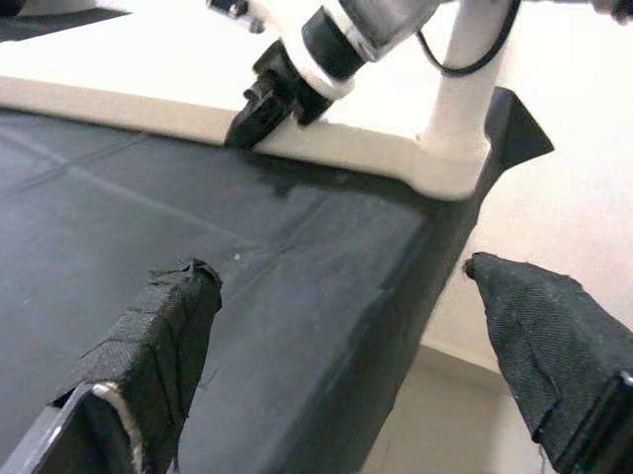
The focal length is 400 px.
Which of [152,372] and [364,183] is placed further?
[364,183]

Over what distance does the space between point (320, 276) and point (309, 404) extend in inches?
3.39

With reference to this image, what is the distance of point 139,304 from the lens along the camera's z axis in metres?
0.076

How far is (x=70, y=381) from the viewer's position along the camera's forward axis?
0.062 meters

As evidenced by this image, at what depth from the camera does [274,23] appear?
298 mm

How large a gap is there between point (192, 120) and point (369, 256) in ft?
0.727

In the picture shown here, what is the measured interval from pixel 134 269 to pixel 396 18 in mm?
223

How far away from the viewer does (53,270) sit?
24.1 centimetres

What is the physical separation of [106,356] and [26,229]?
0.872ft

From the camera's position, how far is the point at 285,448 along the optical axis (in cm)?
16.7

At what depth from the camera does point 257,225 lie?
0.955 feet

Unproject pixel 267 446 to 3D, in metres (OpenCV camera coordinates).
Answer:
(-0.020, 0.087, 0.166)

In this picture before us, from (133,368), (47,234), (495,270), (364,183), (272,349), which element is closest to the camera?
(133,368)

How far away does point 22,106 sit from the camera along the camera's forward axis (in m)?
0.425

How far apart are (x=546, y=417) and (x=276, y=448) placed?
0.404ft

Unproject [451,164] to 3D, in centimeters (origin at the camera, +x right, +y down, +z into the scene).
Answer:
(10.6, -5.8, 31.7)

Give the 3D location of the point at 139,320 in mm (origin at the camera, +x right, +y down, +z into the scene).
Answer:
(-32, 15, 72)

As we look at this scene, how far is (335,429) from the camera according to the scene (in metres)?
0.188

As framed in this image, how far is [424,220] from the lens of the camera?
1.013ft

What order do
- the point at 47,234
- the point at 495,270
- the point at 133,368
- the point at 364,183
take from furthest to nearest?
the point at 364,183
the point at 47,234
the point at 495,270
the point at 133,368

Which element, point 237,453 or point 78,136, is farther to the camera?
point 78,136

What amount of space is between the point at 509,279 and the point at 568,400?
28 millimetres

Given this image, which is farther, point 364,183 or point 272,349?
point 364,183
